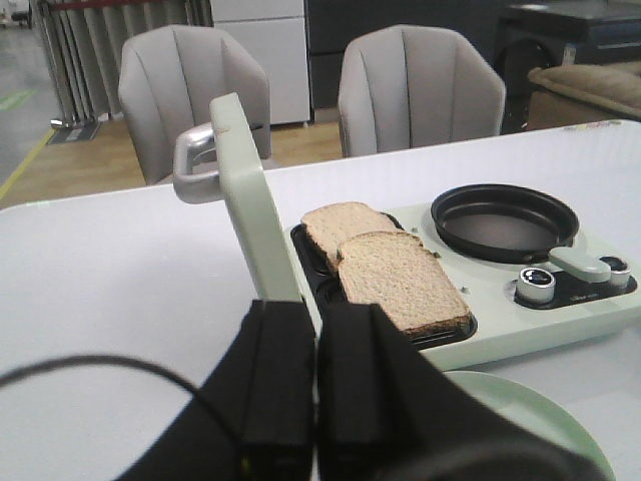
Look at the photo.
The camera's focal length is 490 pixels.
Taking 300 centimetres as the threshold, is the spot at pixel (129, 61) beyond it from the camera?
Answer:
No
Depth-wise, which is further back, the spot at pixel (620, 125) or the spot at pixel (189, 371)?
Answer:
spot at pixel (620, 125)
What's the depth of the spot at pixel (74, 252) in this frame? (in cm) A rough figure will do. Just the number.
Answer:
71
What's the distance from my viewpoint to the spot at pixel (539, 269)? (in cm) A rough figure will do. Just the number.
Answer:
48
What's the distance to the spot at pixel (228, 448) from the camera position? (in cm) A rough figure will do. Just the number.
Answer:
7
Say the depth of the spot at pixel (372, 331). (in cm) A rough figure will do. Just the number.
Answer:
10
